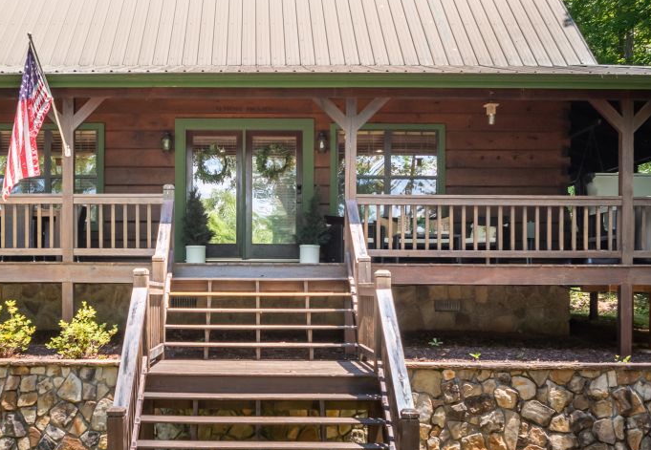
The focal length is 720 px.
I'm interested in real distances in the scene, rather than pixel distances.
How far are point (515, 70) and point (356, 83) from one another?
1898mm

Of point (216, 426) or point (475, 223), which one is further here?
point (475, 223)

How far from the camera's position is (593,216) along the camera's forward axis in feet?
34.4

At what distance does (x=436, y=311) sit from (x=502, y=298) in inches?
37.2

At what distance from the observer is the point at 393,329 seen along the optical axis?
6.17 m

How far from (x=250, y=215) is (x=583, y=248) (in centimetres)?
459

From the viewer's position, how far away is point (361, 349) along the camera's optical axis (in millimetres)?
6894

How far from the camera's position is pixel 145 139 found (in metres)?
10.7

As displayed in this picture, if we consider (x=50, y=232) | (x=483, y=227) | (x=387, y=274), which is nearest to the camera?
(x=387, y=274)

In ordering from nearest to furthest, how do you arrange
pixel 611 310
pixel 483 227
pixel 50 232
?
pixel 50 232 → pixel 483 227 → pixel 611 310

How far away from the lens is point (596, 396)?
7162mm

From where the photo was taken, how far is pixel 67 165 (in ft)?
27.4

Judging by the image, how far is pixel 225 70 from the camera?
8.52 m

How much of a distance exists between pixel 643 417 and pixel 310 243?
477cm

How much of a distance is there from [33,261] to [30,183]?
2.13 meters

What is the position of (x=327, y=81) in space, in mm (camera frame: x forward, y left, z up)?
(8682, -3, 1674)

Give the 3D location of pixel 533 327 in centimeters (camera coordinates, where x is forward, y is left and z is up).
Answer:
(1046, -293, -147)

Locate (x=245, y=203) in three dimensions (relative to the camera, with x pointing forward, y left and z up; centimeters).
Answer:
(1079, 121, 31)

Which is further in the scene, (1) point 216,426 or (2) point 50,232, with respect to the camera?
(2) point 50,232

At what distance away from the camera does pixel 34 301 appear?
9796mm

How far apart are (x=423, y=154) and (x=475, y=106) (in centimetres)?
102

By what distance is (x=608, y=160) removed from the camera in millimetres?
14698

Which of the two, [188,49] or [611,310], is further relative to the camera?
[611,310]
